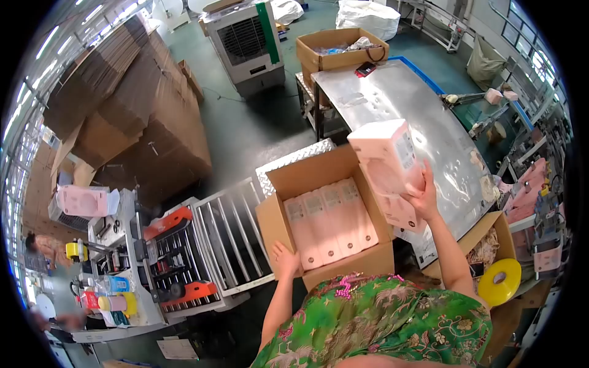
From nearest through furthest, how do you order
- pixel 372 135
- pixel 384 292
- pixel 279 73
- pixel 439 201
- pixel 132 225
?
pixel 384 292, pixel 372 135, pixel 439 201, pixel 132 225, pixel 279 73

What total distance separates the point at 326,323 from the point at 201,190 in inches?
71.97

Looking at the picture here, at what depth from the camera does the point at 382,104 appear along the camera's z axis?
823mm

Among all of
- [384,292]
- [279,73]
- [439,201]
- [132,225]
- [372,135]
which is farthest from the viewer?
[279,73]

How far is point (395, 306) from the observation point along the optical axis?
20.3 centimetres

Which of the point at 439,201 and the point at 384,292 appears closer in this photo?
the point at 384,292

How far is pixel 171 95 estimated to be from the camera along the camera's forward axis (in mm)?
1154

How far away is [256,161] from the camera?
167.6 centimetres

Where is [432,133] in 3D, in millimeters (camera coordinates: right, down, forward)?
(721, -259, 726)

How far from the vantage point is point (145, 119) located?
32.67 inches

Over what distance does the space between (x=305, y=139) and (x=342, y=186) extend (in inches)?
37.85

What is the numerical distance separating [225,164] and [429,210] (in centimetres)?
166.7

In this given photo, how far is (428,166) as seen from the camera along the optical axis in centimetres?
38.1

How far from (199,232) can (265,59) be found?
161.5 centimetres

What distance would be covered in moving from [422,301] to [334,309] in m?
0.147

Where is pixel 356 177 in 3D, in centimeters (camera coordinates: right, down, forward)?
(31.6, -3.7, 85.6)

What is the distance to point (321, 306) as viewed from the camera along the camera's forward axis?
0.900ft

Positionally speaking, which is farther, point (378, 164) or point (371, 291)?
point (378, 164)

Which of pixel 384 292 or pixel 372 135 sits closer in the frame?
pixel 384 292

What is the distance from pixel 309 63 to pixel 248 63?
83.6cm

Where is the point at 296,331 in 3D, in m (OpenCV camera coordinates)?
(0.012, 0.238, 0.240)

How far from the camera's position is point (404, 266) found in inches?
31.42

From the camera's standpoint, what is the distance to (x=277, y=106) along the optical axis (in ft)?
6.538
